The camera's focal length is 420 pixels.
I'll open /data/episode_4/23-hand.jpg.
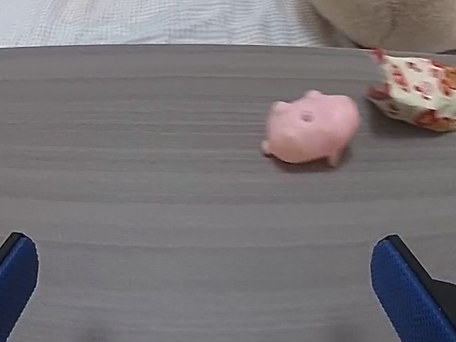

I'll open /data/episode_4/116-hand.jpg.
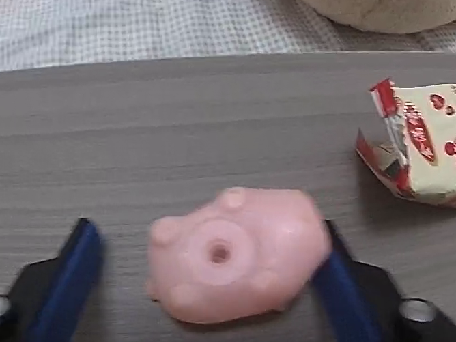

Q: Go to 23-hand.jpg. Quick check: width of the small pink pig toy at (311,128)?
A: 4.6 cm
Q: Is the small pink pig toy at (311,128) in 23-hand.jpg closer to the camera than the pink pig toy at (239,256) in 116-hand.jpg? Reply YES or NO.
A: NO
